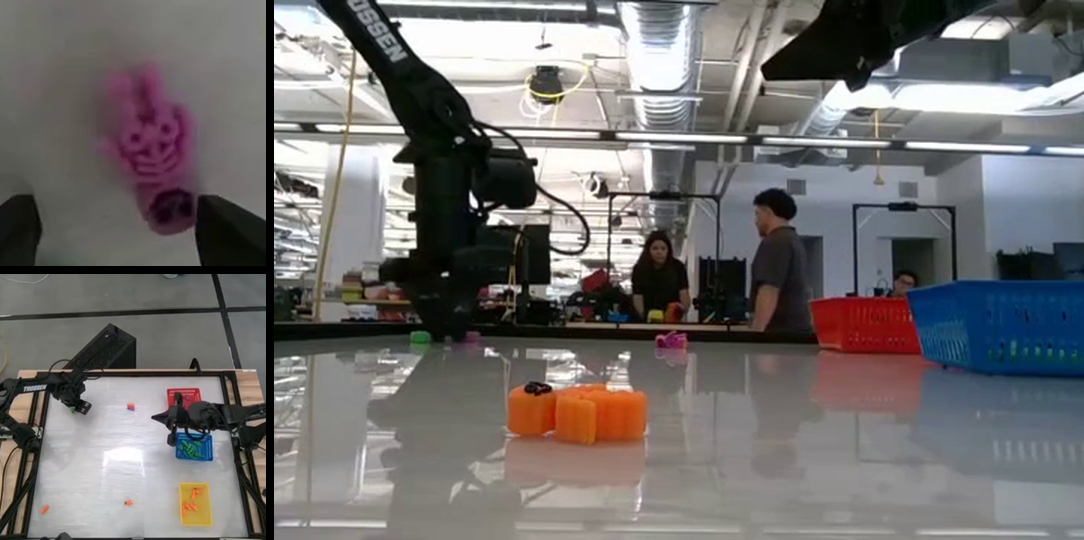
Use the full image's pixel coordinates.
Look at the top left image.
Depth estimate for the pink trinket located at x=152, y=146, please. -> 100 mm.
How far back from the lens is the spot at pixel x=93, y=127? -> 101 mm.
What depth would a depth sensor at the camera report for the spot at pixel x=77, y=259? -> 107 mm.
